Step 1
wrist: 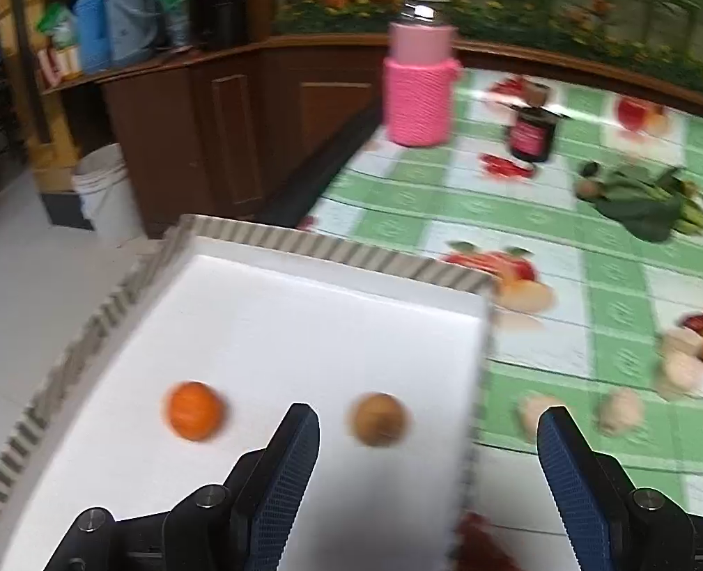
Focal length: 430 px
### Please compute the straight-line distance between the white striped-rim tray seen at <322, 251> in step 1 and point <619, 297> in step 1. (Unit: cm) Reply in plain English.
23.0 cm or so.

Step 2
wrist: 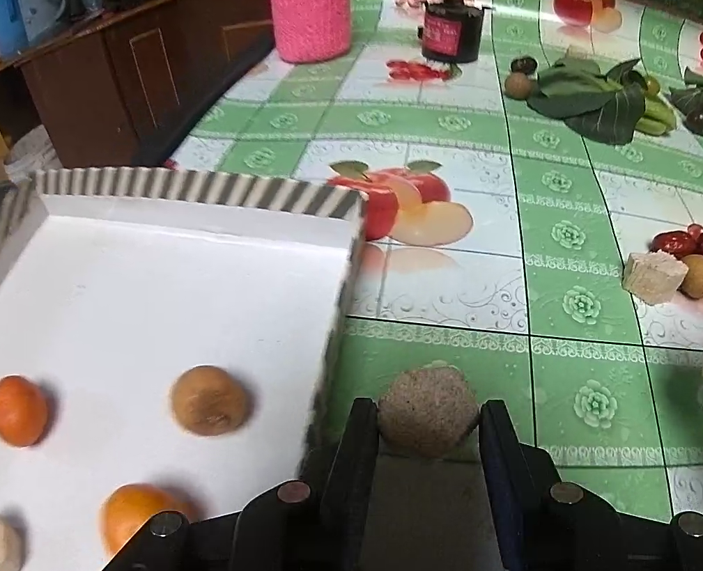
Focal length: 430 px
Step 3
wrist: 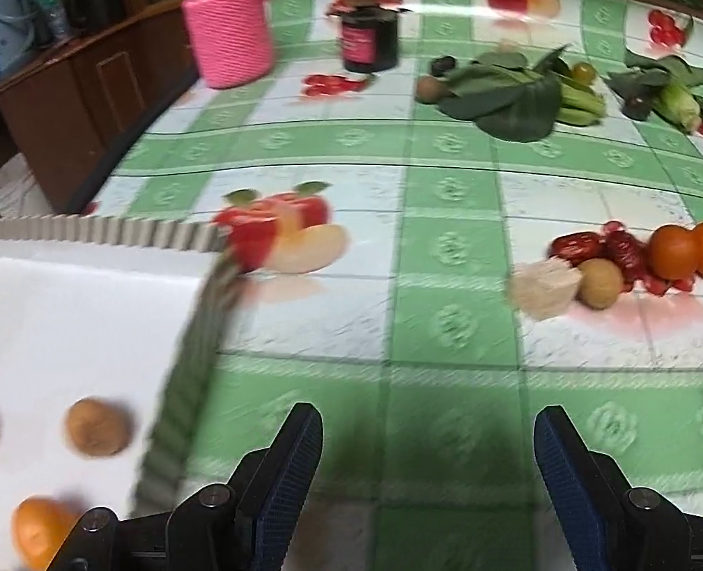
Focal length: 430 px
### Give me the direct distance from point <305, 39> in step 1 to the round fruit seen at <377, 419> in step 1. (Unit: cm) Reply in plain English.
131.2 cm or so.

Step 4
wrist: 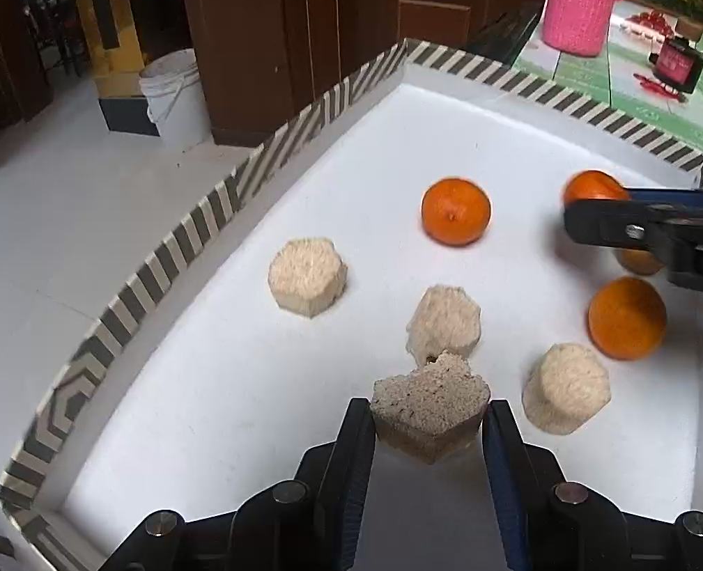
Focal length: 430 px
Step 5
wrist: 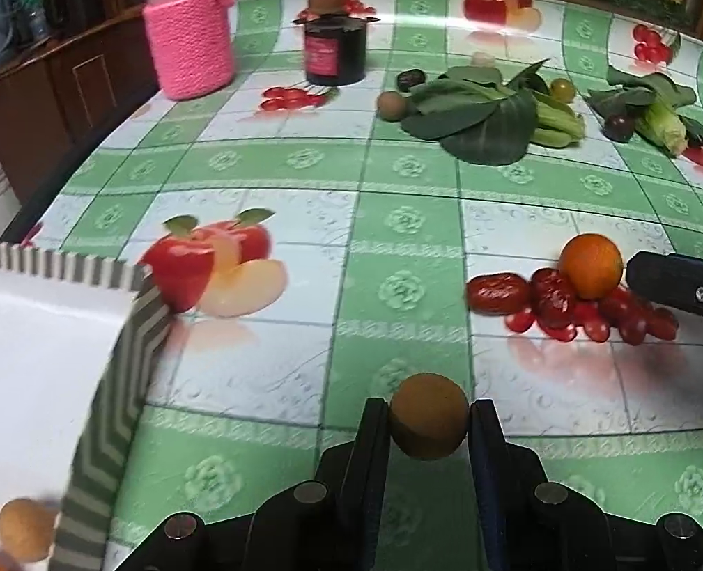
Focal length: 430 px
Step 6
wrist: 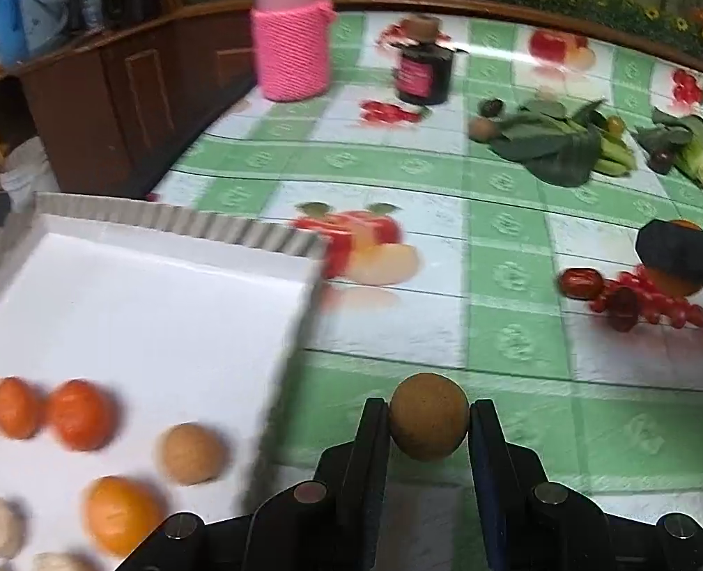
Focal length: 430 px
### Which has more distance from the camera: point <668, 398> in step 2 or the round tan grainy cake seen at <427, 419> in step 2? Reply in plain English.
Probably point <668, 398> in step 2.

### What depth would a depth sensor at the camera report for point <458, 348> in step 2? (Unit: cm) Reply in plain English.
17.8 cm.

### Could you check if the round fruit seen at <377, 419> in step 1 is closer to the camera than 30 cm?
yes

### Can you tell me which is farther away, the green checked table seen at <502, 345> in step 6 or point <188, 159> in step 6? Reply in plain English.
It's point <188, 159> in step 6.

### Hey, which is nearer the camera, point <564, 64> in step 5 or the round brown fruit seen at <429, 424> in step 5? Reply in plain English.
The nearer one is the round brown fruit seen at <429, 424> in step 5.

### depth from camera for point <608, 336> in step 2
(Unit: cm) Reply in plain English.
Around 17.3 cm.

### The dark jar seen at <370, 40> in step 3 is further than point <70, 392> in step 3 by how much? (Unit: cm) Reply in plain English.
Roughly 17.1 cm.

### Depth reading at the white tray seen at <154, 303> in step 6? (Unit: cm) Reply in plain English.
The white tray seen at <154, 303> in step 6 sits about 22.7 cm away.

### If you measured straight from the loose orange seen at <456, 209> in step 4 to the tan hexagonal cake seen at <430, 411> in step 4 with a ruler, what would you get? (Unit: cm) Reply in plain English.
I get 9.6 cm.

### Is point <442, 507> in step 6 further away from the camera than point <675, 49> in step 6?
no

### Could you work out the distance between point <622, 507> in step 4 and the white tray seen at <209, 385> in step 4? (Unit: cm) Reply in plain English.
That's roughly 15.9 cm.

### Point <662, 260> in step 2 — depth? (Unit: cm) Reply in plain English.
I'd estimate 17.7 cm.

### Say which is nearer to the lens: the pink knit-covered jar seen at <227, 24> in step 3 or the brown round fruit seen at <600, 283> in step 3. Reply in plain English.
The brown round fruit.

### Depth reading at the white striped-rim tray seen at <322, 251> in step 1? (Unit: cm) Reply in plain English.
Maybe 28.8 cm.

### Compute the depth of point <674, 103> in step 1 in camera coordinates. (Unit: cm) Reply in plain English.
Point <674, 103> in step 1 sits about 94.9 cm away.

